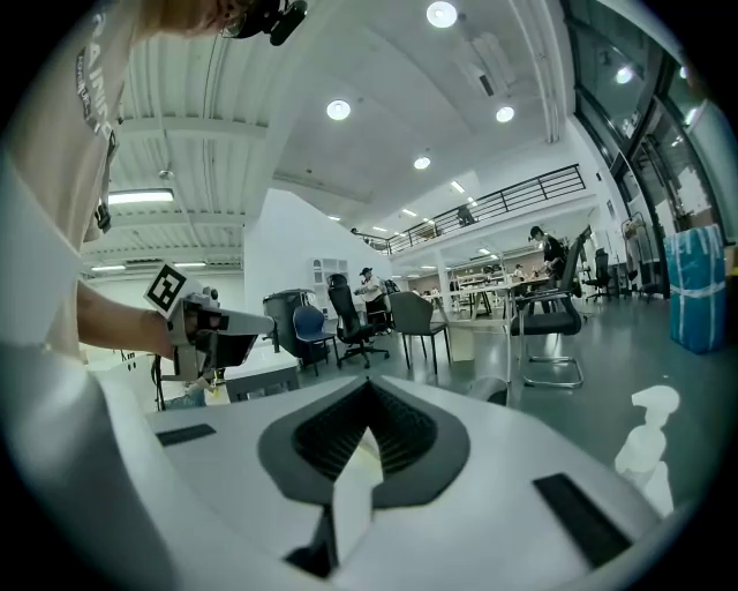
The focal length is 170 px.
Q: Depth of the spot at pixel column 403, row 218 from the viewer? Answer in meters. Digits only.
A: 9.12
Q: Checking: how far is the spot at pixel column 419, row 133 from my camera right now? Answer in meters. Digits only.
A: 4.22
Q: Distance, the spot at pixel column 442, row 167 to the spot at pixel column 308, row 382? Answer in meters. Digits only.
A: 7.76
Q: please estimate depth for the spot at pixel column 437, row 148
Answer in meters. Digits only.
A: 4.77
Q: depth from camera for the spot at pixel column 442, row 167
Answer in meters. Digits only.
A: 5.61
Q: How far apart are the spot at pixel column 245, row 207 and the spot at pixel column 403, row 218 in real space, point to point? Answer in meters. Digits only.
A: 8.19
